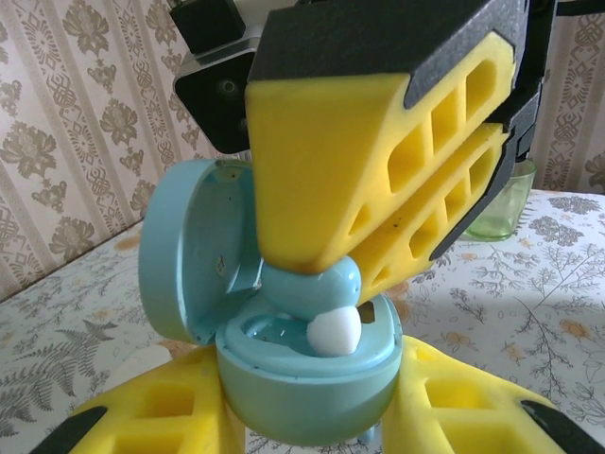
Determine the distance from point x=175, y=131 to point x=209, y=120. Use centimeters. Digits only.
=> 58.3
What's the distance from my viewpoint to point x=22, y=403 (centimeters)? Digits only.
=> 32.1
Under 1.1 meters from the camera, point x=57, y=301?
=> yes
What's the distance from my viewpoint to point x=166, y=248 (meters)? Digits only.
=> 0.062
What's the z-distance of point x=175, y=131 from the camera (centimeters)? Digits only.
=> 68.6
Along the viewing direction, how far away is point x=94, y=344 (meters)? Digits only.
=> 0.374
